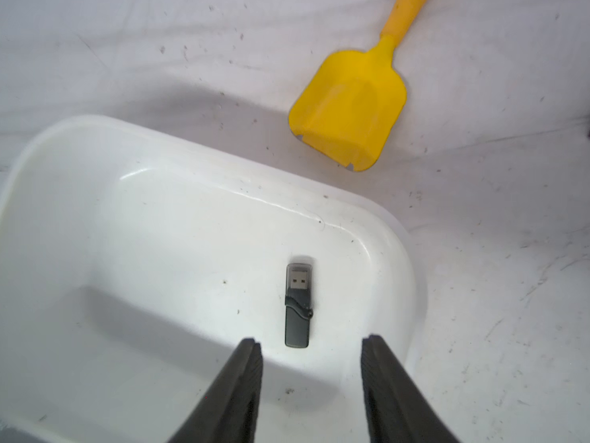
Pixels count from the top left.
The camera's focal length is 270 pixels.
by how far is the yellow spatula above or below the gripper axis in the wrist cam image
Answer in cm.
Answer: Target offset 5.6 centimetres up.
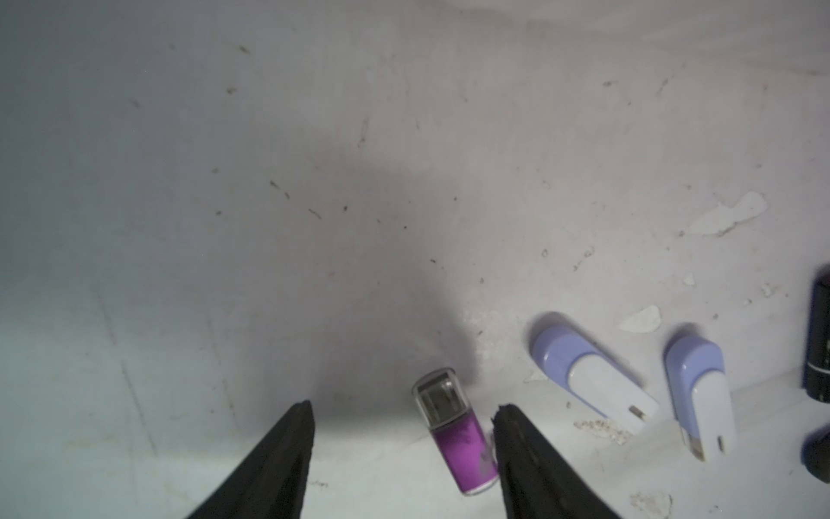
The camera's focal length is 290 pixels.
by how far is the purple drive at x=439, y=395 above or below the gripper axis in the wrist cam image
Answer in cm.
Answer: Target offset 0.1 centimetres up.
